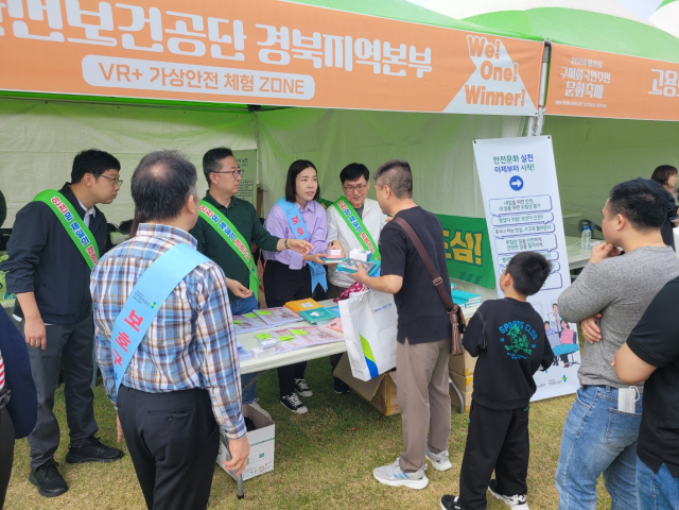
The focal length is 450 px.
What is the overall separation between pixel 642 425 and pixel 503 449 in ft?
3.15

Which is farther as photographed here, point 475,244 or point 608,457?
point 475,244

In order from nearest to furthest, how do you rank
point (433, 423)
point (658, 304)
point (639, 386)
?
point (658, 304)
point (639, 386)
point (433, 423)

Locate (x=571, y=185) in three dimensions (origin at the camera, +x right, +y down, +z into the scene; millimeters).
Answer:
(3094, -927, 6066)

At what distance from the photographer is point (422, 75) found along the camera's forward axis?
2.44 metres

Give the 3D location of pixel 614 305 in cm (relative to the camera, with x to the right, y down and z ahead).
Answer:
(86, 16, 142)

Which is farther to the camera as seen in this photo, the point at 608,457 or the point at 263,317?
the point at 263,317

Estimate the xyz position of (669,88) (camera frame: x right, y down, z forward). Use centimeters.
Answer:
(259, -130, 356)

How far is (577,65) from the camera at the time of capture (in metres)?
2.99

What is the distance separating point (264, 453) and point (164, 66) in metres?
1.91

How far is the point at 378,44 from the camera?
2.27 metres

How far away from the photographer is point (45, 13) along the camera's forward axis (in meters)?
1.57

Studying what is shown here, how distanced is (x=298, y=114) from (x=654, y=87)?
121 inches

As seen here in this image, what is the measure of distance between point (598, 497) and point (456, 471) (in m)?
0.69

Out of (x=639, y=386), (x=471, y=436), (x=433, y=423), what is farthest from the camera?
(x=433, y=423)

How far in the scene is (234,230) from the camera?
2.62 metres

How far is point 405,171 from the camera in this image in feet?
6.92

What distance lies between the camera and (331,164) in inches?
183

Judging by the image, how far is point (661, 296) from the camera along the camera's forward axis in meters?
1.10

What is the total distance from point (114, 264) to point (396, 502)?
5.82 feet

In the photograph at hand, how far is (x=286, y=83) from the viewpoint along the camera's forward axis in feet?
6.75

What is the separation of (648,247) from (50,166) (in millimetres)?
4675

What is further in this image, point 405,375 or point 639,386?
point 405,375
